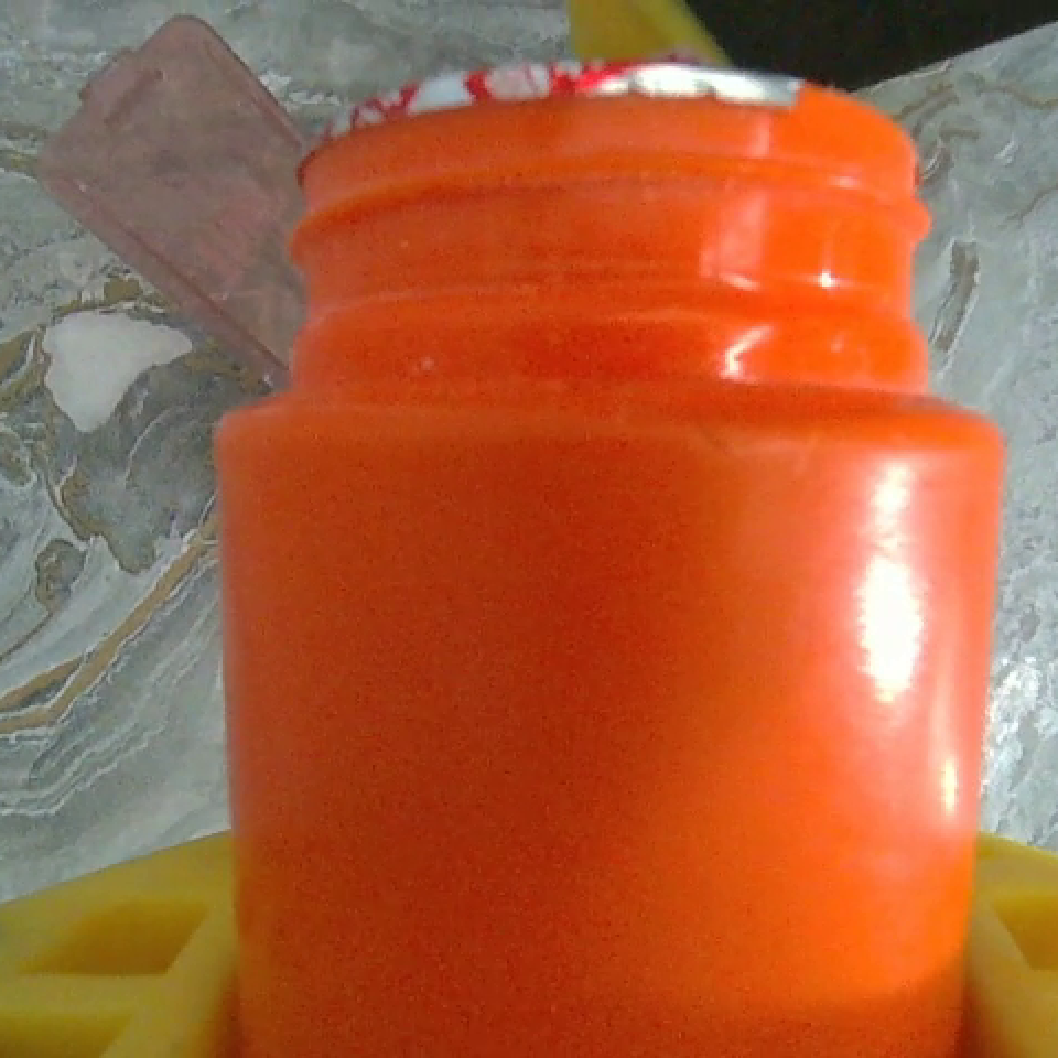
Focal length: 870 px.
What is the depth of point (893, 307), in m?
0.061
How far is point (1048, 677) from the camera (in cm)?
14.7
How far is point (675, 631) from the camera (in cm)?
4.9
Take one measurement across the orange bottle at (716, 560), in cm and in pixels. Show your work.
Physical span ≈ 5.3 cm
Edges: (223, 560), (995, 560)
Span in the image = 995 - 223 = 772 px
